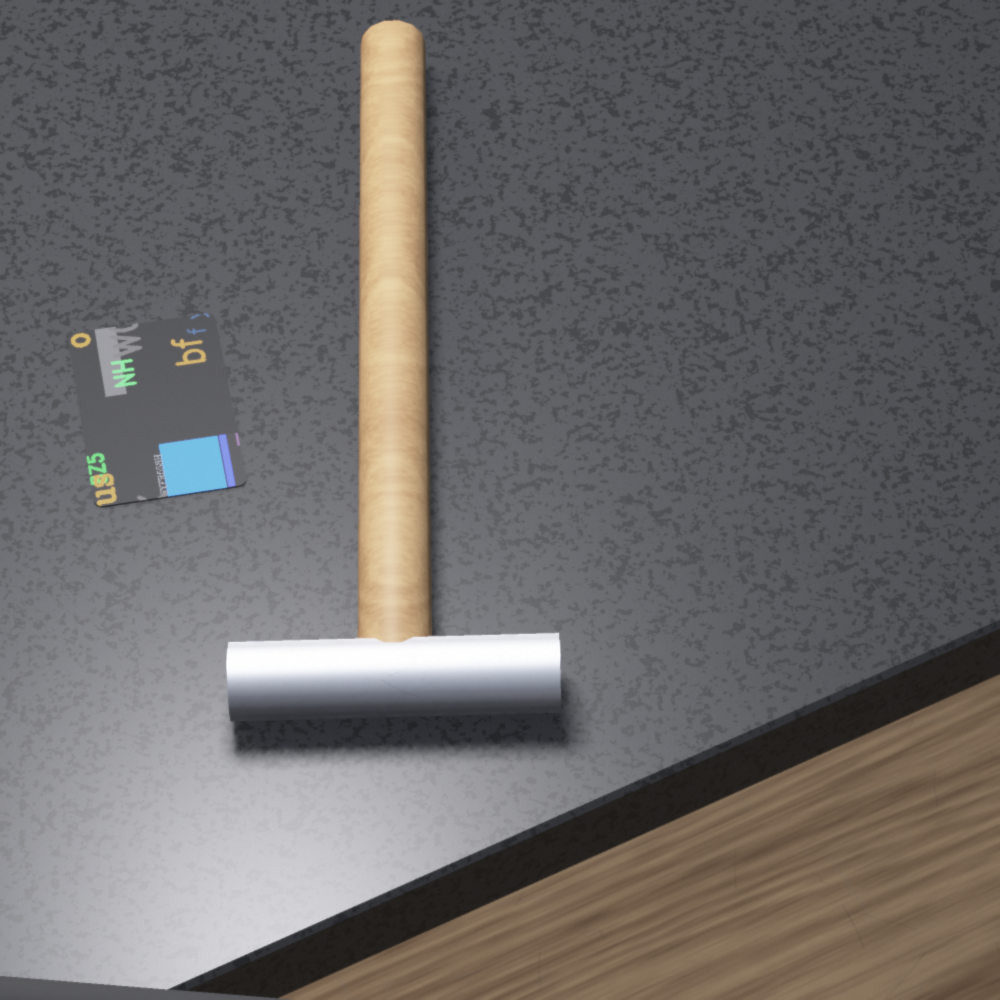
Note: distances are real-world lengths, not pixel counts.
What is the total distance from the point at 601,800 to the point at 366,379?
0.624 ft

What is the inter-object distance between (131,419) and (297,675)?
6.08 inches

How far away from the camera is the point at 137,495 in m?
1.464

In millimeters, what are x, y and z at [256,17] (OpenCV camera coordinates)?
(-95, -189, 1630)

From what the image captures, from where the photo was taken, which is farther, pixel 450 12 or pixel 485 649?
pixel 450 12

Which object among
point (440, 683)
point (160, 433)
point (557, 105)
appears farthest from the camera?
point (557, 105)

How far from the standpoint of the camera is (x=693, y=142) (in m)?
1.578

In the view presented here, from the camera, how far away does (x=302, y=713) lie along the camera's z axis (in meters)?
1.383

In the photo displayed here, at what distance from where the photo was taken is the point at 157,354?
1509 millimetres

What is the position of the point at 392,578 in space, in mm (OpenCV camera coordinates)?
(-36, 26, 1403)

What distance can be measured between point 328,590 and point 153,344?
0.443 ft

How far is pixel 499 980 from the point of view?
2.436m

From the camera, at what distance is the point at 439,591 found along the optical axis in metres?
1.433

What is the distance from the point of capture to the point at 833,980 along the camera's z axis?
95.71 inches

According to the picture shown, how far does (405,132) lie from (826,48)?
177 mm

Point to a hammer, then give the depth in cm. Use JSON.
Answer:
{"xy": [393, 468], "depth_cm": 143.7}

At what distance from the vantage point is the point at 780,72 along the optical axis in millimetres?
1603

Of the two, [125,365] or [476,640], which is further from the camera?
[125,365]
